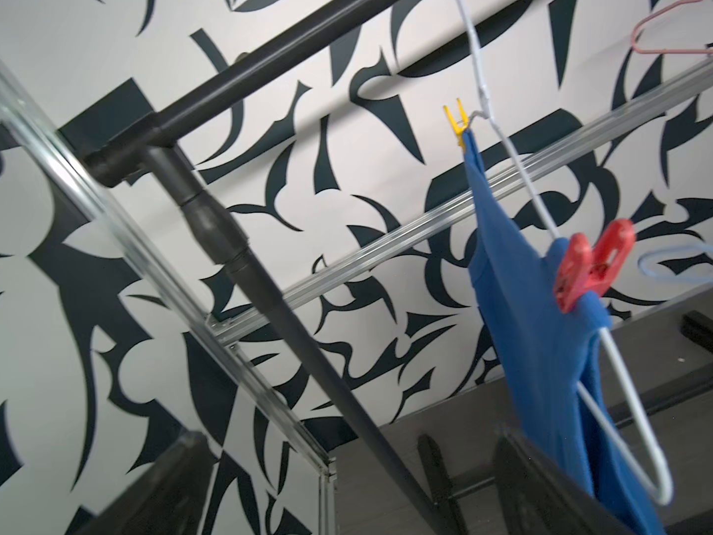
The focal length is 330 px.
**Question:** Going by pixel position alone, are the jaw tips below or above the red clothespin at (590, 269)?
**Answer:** In the image, the jaw tips are below the red clothespin at (590, 269).

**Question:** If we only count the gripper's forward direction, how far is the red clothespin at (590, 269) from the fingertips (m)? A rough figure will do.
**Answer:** 0.07 m from the fingertips.

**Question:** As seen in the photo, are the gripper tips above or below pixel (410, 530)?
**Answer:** The gripper tips appear above pixel (410, 530) in the photo.

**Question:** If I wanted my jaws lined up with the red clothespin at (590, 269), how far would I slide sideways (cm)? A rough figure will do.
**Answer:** From here, 11 cm right.

